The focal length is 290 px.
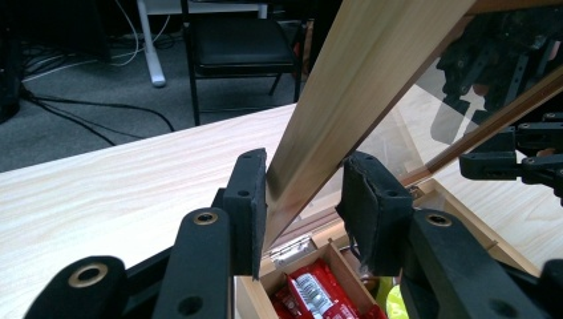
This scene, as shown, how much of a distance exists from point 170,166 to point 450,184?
390 mm

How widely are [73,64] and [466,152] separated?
76.89 inches

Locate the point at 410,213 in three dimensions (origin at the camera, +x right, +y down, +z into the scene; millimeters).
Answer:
(34, 14, 76)

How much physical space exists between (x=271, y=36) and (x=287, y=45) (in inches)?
3.75

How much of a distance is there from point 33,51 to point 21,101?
0.51 m

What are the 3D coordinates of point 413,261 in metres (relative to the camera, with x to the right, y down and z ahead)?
(0.034, 0.026, 0.073)

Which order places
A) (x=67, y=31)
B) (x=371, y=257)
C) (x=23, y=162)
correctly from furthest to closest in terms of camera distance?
(x=67, y=31) → (x=23, y=162) → (x=371, y=257)

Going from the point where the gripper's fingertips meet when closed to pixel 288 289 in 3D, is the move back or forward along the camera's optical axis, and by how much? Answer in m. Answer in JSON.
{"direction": "forward", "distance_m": 0.111}

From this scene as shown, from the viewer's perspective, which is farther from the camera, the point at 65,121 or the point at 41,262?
the point at 65,121

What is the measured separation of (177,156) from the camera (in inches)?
15.20

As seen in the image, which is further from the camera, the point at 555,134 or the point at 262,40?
the point at 262,40

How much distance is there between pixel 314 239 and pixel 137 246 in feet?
0.60

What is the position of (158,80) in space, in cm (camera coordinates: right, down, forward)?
(-64.9, -41.7, 151.5)

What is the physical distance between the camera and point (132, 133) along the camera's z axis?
1279 millimetres

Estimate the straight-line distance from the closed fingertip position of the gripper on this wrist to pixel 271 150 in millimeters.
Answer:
306

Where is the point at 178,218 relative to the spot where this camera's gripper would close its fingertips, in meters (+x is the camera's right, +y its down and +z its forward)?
(-0.124, 0.058, 0.206)

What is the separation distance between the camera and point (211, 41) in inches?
43.36

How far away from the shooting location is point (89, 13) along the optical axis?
4.215 ft

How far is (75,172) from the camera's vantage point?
0.35 m

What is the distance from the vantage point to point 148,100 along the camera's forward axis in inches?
57.23

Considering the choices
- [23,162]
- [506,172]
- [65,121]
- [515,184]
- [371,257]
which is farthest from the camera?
[65,121]

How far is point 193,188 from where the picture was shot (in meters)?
0.35

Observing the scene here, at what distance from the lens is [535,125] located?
9.81 inches

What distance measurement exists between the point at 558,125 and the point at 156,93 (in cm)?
157.6

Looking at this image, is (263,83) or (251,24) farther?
(263,83)

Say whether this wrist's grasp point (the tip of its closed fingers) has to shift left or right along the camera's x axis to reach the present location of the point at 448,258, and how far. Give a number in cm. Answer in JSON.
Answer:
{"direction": "right", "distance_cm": 2.4}

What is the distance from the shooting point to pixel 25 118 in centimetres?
125.1
